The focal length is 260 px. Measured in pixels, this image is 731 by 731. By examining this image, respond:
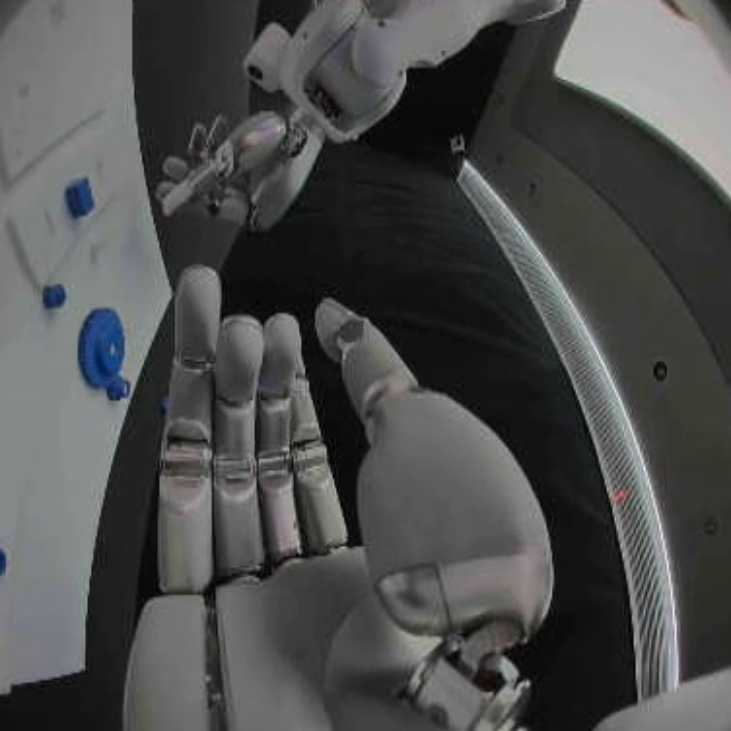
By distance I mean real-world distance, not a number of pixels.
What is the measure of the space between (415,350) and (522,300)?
1.119 metres

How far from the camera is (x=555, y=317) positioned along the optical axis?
4.888ft

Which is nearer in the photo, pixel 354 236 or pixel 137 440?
pixel 137 440

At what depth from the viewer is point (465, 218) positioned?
2.068 m

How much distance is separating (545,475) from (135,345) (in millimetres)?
1298

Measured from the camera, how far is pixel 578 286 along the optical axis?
1.343m

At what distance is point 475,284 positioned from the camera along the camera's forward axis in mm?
1500

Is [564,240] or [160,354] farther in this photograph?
[564,240]

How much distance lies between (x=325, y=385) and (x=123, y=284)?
633mm

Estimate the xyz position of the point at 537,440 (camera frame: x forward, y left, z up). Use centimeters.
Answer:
(100.9, -77.0, -24.7)

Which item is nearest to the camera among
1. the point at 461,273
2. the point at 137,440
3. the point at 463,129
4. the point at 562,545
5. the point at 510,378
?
the point at 137,440

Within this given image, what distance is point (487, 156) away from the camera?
2.298 m

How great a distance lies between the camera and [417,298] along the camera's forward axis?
1.231 m

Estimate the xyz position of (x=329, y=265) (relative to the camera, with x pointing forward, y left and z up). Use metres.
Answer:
(1.159, 0.159, 0.366)

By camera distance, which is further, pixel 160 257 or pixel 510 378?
pixel 510 378

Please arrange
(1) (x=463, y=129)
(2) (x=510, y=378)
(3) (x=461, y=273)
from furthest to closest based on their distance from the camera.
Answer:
1. (1) (x=463, y=129)
2. (3) (x=461, y=273)
3. (2) (x=510, y=378)

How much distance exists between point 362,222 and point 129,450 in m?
1.461

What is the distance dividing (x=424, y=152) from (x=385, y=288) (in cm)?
221.2

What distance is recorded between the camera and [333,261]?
118.3cm

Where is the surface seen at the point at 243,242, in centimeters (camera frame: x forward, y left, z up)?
(108.3, 54.5, 46.4)

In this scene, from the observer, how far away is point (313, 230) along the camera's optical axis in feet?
4.192

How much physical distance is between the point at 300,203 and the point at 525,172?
187.0 centimetres

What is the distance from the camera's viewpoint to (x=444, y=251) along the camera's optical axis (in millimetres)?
1584
